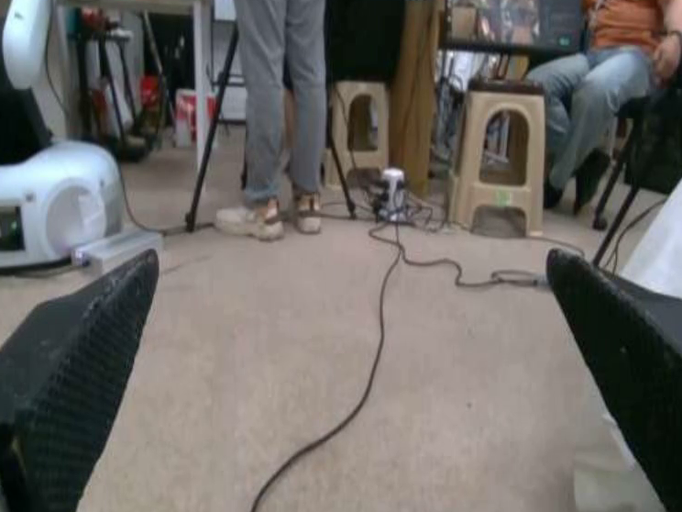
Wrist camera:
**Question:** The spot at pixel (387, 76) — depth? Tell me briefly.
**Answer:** About 1.950 m from the camera.

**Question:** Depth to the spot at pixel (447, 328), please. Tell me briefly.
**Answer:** 1.095 m from the camera.

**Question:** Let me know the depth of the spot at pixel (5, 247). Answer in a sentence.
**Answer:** The spot at pixel (5, 247) sits about 1.072 m away.

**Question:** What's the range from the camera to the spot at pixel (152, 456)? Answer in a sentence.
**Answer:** The camera is 0.695 m from the spot at pixel (152, 456).

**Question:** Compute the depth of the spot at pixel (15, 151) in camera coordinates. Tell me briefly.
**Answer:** Depth: 1.121 m.

